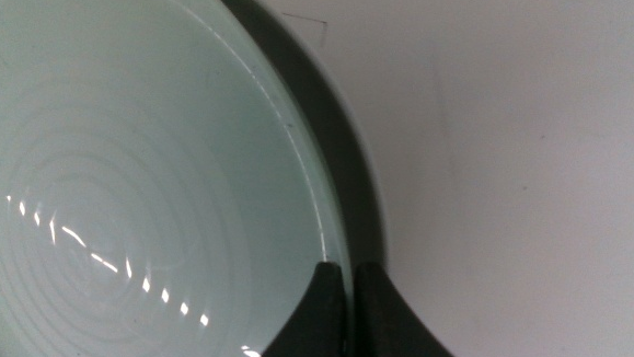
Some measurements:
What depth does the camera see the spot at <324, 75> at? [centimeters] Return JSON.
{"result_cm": 15.0}
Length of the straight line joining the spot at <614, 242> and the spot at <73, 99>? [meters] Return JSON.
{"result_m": 0.161}
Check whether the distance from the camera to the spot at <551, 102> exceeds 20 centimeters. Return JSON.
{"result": false}
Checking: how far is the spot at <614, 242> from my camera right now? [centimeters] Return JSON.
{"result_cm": 14.2}
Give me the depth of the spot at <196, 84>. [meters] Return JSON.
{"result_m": 0.132}
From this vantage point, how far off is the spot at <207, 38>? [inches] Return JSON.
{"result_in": 5.1}
